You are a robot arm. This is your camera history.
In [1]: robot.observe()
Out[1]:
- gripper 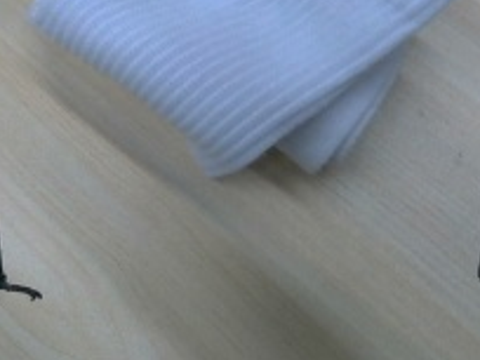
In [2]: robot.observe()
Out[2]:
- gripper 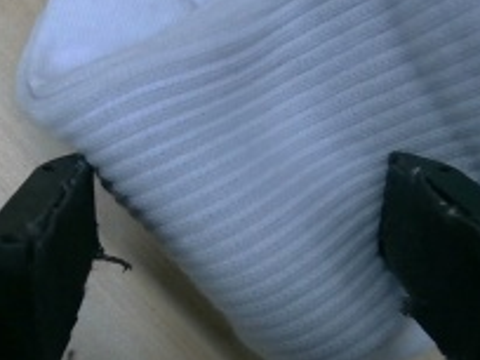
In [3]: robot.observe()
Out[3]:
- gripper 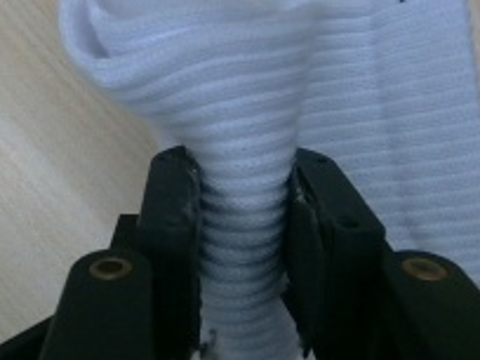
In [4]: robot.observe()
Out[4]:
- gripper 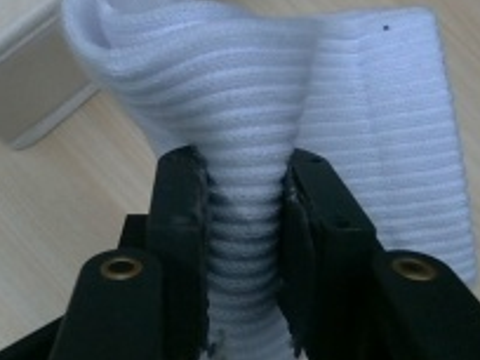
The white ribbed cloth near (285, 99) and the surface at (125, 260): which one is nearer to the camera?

The surface at (125, 260)

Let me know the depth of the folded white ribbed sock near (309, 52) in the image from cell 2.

10.0 centimetres

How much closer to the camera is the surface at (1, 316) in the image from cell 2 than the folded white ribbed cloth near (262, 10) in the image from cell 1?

7.3 centimetres

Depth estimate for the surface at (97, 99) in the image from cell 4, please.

29.2 centimetres

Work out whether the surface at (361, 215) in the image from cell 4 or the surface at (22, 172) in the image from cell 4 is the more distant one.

The surface at (22, 172) in the image from cell 4

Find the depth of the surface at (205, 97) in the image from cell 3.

9.0 centimetres

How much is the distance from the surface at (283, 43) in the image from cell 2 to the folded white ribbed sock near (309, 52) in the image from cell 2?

0.6 centimetres

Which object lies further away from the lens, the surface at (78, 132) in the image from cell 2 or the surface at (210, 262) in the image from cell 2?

The surface at (210, 262) in the image from cell 2

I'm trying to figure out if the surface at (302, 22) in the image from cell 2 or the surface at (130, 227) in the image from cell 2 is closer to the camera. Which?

The surface at (302, 22) in the image from cell 2

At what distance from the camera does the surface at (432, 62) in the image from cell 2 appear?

10.3 centimetres

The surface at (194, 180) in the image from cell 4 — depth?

8.9 centimetres

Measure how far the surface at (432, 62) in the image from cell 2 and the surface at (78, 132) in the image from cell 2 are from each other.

6.9 centimetres

